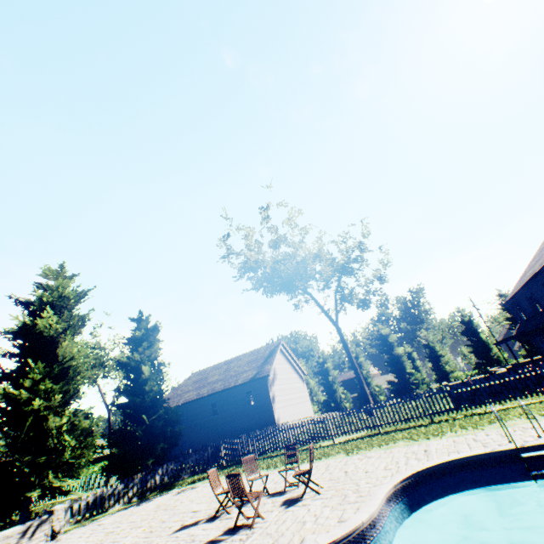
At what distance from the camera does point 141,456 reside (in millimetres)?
17859

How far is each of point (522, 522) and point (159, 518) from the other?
411 inches

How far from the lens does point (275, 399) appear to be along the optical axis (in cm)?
2938

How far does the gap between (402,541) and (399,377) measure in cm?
3877

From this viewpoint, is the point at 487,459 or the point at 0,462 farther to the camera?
the point at 0,462

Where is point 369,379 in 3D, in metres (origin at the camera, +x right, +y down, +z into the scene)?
(14.80, 16.36, 41.38)

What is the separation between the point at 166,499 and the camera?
12023 mm

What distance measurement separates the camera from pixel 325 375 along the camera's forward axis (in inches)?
1766

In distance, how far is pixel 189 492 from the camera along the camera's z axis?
12148mm

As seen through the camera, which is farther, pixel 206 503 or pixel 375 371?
pixel 375 371

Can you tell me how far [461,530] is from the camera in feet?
21.5

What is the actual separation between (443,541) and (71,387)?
17298mm

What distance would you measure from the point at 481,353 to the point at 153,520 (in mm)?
41825

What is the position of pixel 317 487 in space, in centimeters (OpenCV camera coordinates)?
(133, 629, 794)

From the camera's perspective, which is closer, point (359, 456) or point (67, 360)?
point (359, 456)

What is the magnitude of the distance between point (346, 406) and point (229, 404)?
21.0 m

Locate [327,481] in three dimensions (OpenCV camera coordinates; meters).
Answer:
(1.69, 6.35, 8.24)

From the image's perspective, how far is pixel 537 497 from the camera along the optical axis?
20.9 feet

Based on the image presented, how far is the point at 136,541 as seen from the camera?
24.5 ft

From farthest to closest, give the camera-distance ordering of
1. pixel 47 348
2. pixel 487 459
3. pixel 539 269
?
1. pixel 539 269
2. pixel 47 348
3. pixel 487 459

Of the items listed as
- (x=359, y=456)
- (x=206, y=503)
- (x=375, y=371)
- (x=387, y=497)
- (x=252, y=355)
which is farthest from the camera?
(x=375, y=371)

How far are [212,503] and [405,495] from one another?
253 inches

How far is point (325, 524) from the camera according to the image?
5.42m
